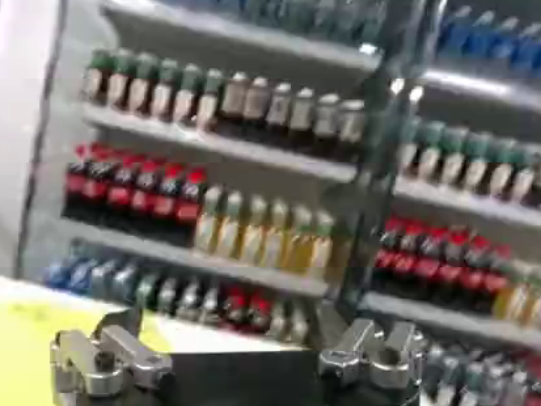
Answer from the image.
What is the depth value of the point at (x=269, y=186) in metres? 1.32 metres
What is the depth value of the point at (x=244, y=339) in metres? 0.52 metres
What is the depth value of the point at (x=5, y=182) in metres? 1.89 metres
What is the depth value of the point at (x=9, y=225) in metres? 1.93 metres
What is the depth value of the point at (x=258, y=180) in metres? 1.31 metres
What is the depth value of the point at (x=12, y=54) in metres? 1.80 metres
